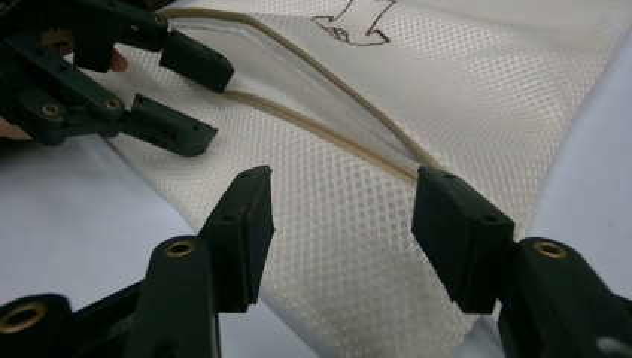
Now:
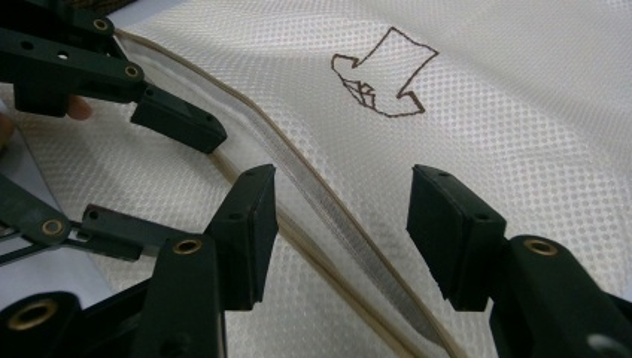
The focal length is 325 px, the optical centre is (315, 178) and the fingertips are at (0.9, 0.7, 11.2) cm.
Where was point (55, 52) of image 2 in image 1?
[106, 3]
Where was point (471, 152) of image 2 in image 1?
[431, 62]
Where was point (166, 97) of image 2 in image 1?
[186, 38]
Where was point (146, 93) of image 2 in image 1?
[171, 34]
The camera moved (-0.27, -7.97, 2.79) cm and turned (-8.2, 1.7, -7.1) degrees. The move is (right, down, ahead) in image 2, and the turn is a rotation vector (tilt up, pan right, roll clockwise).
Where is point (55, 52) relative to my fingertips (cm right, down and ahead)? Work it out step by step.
Match in image 1: (106, 3)
Lens distortion: small
Corrected for the turn = (106, 3) rotated by (8.2, -1.7, 7.1) degrees = (99, -96)
Disparity in y = -96 − 52 = -148 px
Pixels from centre = -96 − 178 = -274 px
Depth = (focal length × move down − pixels from centre × move ahead) ÷ disparity = (325 × (-7.97) − (-274) × 2.79) ÷ (-148) = (-2590.25 − (-764.46)) ÷ (-148) = -1825.79 ÷ (-148) = 12.3 cm
Right of the camera = (x − centre x) × depth ÷ focal length = (55 − 315) × 12.3 ÷ 325 = -9.8 cm
Down from the camera = (y − centre y) × depth ÷ focal length = (52 − 178) × 12.3 ÷ 325 = -4.8 cm
Offset = (right, down, depth) − fingertips = (-9.8, -4.8, 12.3) − (0.9, 0.7, 11.2) = (-10.7, -5.5, 1.1) cm
Between the fingers? no
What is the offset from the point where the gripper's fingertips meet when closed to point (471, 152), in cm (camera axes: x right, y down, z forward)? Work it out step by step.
Match in image 1: (431, 62)
Lens distortion: small
Corrected for the turn = (431, 62) rotated by (8.2, -1.7, 7.1) degrees = (444, 24)
Disparity in y = 24 − 152 = -128 px
Pixels from centre = 24 − 178 = -154 px
Depth = (focal length × move down − pixels from centre × move ahead) ÷ disparity = (325 × (-7.97) − (-154) × 2.79) ÷ (-128) = (-2590.25 − (-429.66)) ÷ (-128) = -2160.59 ÷ (-128) = 16.9 cm
Right of the camera = (x − centre x) × depth ÷ focal length = (471 − 315) × 16.9 ÷ 325 = 8.1 cm
Down from the camera = (y − centre y) × depth ÷ focal length = (152 − 178) × 16.9 ÷ 325 = -1.4 cm
Offset = (right, down, depth) − fingertips = (8.1, -1.4, 16.9) − (0.9, 0.7, 11.2) = (7.2, -2.1, 5.7) cm
Between the fingers? no
